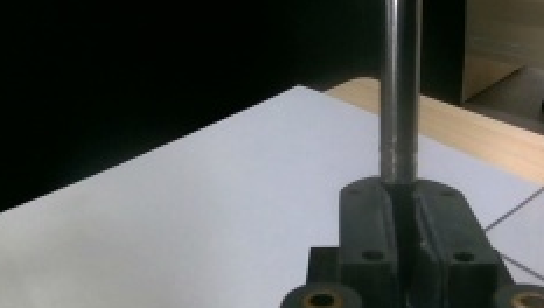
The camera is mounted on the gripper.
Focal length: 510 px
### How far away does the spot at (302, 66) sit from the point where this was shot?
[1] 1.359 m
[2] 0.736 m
[1] 1.359 m

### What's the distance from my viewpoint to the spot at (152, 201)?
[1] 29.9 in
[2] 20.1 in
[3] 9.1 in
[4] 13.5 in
[2] 20.1 in

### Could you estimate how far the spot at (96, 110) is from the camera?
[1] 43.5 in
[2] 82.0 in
[1] 43.5 in

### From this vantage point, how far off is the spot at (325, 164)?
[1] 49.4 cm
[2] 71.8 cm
[1] 49.4 cm

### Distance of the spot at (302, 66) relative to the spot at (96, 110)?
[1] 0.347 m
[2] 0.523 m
[2] 0.523 m

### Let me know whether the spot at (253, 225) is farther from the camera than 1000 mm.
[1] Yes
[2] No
[2] No

